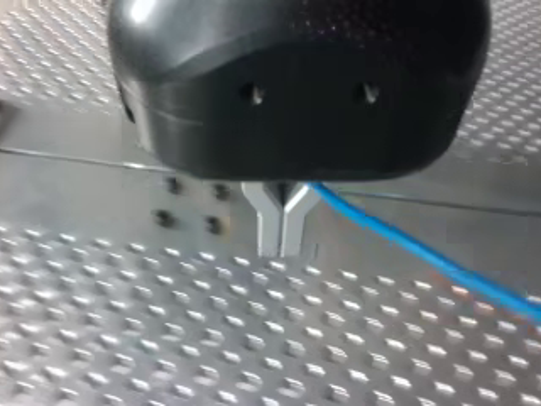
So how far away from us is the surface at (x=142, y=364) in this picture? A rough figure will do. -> 9 in
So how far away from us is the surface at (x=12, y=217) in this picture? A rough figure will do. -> 12 in
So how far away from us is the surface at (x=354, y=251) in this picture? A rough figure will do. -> 12 in
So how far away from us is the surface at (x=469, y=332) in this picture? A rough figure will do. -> 11 in
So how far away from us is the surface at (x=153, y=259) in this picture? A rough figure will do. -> 11 in
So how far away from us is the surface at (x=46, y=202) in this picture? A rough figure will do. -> 12 in
